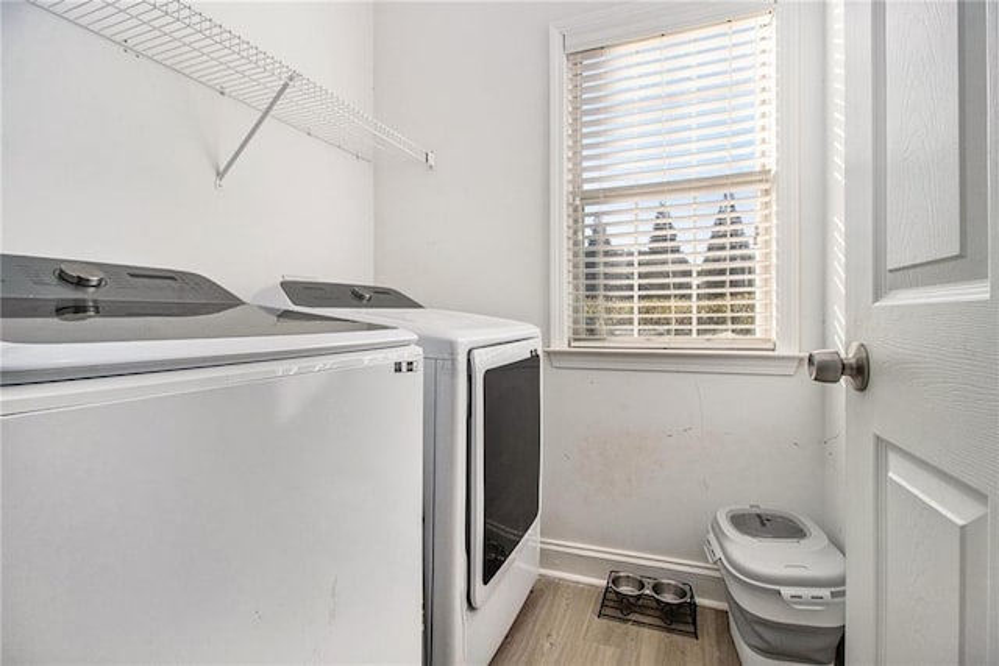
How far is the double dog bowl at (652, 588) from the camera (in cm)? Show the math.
Opposite edges: (608, 586), (691, 600)
True size ≈ 31.7 cm
Size in the image = √((691 - 608)² + (600 - 586)²) = 84 px
Focal length ≈ 480 px
Distance from the camera = focal length × true size / size in the image = 480 × 31.7 / 84 = 181.1 cm
